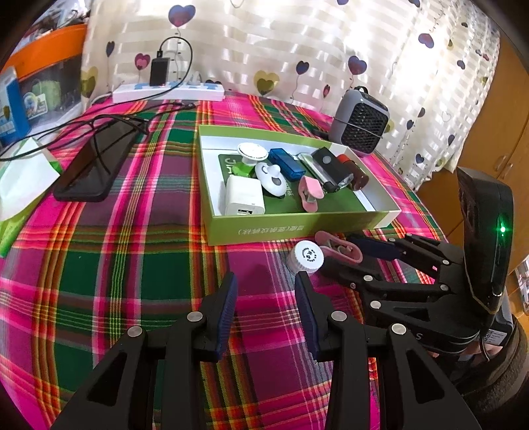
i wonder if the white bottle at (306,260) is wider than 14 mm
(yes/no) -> yes
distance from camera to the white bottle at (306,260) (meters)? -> 0.155 m
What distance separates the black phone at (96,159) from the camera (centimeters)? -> 16.6 cm
